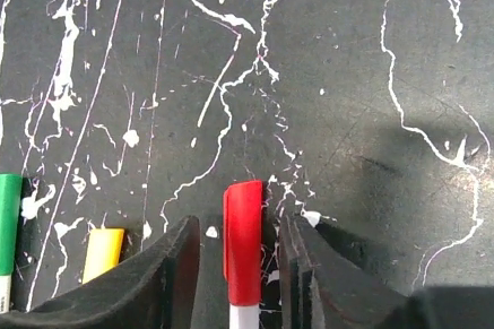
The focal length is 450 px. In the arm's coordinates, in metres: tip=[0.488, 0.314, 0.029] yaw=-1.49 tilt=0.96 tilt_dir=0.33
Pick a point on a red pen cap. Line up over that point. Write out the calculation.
Red pen cap: pixel (244, 197)
Where the gripper would land: (240, 223)
Error right in the picture ≈ 0.003 m
Error up in the picture ≈ 0.009 m
Picture right, in the arm's axes = (cos(yaw), sin(yaw)) = (cos(-1.49), sin(-1.49)) = (0.081, -0.997)
Picture up, in the arm's axes = (-sin(yaw), cos(yaw)) = (0.997, 0.081)
Move = error right * picture right + error up * picture up = 0.003 * (0.081, -0.997) + 0.009 * (0.997, 0.081) = (0.009, -0.002) m
Goal = tip + move = (0.488, 0.314) + (0.009, -0.002) = (0.497, 0.312) m
Length of the move = sqrt(0.009^2 + (-0.002)^2) = 0.009 m
Lined up to begin with (within 0.02 m)? 0.009 < 0.02, so yes
